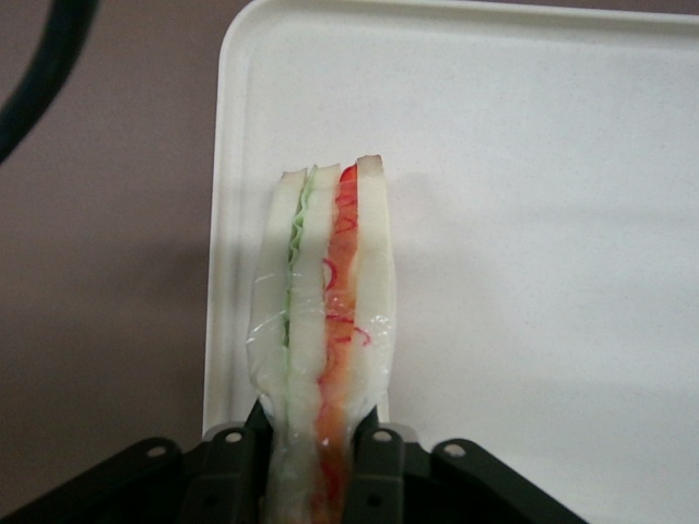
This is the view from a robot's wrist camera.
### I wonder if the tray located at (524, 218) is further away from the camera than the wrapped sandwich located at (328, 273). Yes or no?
yes

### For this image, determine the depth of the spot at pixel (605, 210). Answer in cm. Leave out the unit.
20.4

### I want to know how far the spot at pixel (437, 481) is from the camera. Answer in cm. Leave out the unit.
10.5

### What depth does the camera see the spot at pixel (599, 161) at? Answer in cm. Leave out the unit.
20.1

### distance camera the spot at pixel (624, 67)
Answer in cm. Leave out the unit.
19.5

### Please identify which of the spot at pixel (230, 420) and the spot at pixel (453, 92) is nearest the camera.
spot at pixel (453, 92)

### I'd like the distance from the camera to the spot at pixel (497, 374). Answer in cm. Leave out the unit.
21.9

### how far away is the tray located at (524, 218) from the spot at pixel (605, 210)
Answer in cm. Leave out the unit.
3.8

